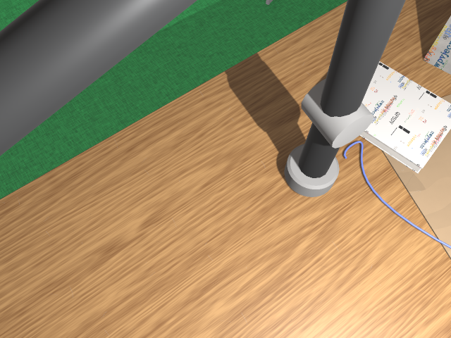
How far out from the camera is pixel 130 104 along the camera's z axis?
5.664ft

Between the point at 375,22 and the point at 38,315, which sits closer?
the point at 375,22

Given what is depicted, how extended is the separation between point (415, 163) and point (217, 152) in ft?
0.986

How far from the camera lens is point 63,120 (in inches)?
66.31

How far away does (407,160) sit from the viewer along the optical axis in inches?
26.60

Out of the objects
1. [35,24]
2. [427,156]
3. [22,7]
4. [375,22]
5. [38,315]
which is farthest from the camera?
[22,7]

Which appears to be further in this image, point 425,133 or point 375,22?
point 425,133

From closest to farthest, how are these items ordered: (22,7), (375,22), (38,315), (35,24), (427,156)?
1. (35,24)
2. (375,22)
3. (38,315)
4. (427,156)
5. (22,7)

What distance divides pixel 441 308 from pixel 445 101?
330mm

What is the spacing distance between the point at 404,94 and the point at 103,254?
0.534m

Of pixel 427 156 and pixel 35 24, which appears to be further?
pixel 427 156

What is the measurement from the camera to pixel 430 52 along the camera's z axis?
2.512ft

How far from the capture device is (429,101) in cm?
72.1

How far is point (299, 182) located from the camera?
0.634 m

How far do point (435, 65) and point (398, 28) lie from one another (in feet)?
0.331

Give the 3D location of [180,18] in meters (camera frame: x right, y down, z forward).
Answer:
(-0.196, -0.660, 1.941)

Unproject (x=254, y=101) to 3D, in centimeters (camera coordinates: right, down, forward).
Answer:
(4.9, -11.2, 73.7)

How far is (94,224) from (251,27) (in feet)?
4.932

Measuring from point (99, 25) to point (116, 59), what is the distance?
0.069 ft

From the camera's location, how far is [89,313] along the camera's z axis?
57.6 centimetres

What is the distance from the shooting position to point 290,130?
71.3cm

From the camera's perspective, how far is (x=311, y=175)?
0.630 metres

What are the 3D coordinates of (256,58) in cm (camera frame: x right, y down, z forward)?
(5.4, -19.6, 78.0)
